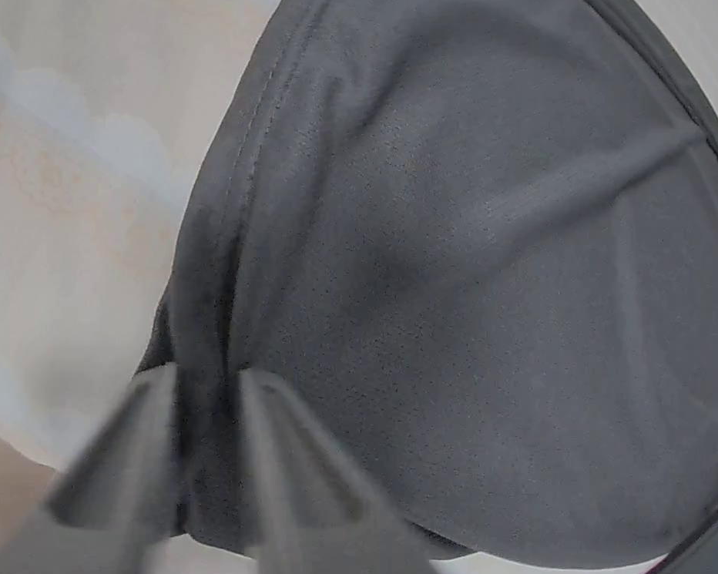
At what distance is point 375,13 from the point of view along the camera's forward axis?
0.421 feet

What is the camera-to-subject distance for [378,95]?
0.401 feet

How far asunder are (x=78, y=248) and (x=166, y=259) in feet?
0.08

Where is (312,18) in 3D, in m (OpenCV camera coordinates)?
(-0.010, -0.088, 0.115)

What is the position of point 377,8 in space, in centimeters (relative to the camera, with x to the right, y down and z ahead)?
(1.4, -10.0, 13.0)

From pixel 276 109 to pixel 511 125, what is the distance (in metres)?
0.10

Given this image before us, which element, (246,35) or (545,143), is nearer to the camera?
(246,35)

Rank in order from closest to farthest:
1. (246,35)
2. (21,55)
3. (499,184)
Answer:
(21,55) → (246,35) → (499,184)

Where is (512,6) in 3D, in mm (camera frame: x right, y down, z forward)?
(86, -127, 170)

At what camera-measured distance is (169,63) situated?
0.315 ft

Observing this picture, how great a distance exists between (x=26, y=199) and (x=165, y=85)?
0.173 feet

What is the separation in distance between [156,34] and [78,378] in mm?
105

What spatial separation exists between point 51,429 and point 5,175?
72 millimetres

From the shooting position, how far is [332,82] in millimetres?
112

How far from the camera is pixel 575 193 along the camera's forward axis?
0.553 feet

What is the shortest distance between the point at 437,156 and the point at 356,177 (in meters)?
0.03

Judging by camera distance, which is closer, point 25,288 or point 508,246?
point 25,288

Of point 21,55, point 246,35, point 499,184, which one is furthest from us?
point 499,184

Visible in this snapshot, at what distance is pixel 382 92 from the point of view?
123 millimetres

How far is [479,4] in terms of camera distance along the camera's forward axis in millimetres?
159

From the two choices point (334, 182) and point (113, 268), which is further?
point (334, 182)

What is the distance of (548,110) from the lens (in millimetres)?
171

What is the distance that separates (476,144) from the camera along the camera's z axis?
14.2cm
